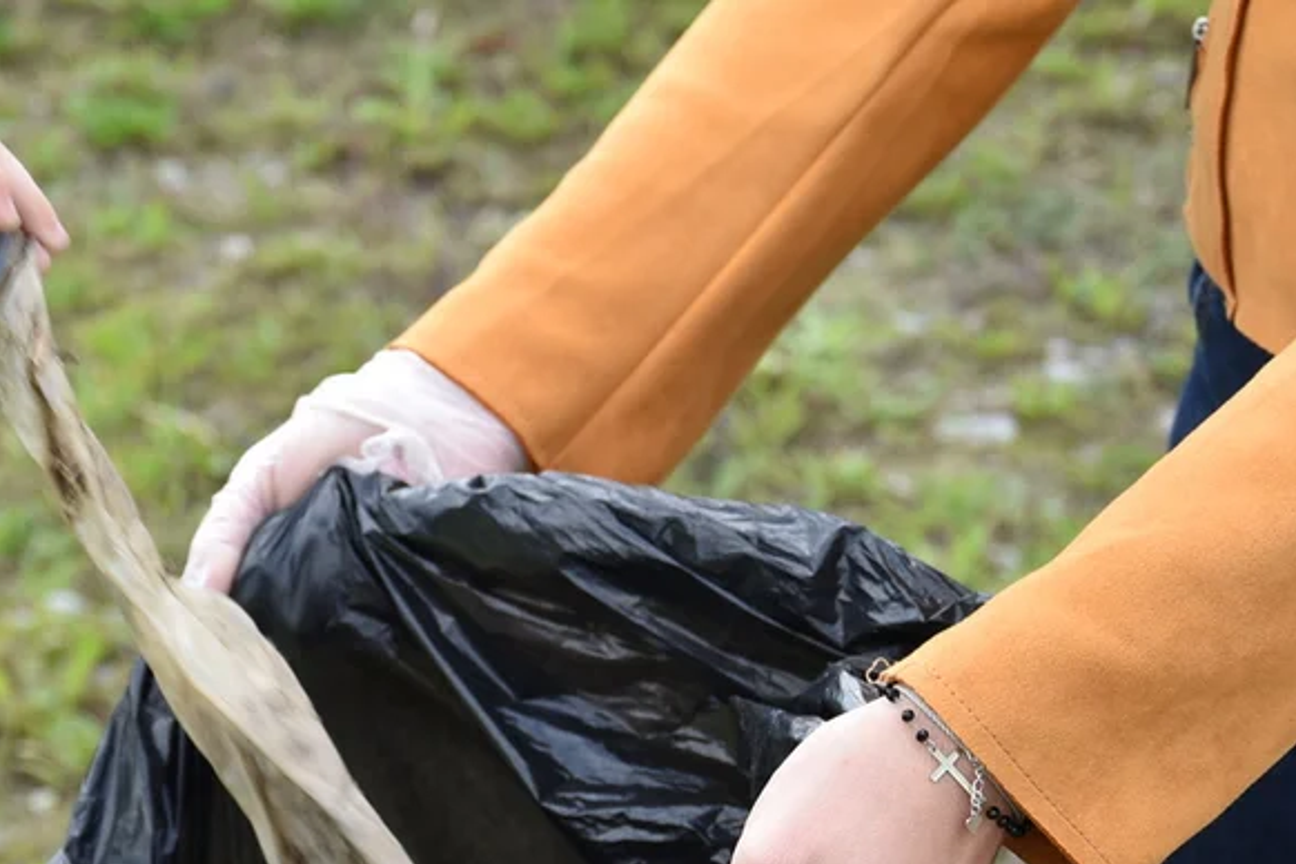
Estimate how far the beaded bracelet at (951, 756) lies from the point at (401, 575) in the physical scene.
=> 28 centimeters
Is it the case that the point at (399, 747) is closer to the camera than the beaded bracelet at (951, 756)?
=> no
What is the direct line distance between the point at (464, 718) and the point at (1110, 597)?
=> 30 centimeters
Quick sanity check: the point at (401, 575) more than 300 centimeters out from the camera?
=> no
